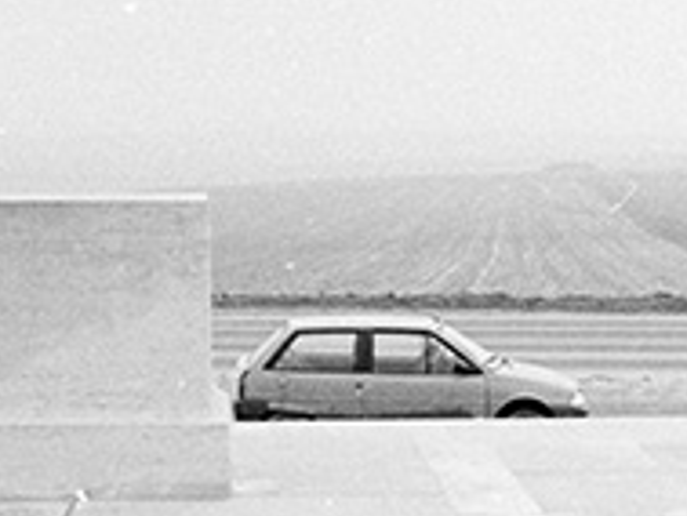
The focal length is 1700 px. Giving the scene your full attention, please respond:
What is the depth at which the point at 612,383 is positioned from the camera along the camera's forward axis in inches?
812

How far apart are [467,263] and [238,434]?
35.3 metres

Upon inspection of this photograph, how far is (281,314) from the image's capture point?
2862cm

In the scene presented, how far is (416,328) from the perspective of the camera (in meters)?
15.4

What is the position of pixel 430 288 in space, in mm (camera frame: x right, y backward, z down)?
(2008, -39241, 711)

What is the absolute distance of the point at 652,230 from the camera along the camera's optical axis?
63868 millimetres

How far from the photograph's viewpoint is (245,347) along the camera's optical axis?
2367 cm

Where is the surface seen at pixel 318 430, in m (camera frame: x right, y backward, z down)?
(-0.19, -12.80, 1.30)

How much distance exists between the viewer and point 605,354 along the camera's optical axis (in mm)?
23412

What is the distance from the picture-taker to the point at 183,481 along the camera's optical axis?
31.9 ft

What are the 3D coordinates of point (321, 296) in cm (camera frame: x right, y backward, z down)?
(-43, -3379, 76)

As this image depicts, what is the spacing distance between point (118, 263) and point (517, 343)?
604 inches

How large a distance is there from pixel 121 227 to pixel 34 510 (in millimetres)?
1663

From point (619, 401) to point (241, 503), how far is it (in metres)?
10.3

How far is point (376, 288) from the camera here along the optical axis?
3980 centimetres

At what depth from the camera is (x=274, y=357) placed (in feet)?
49.7
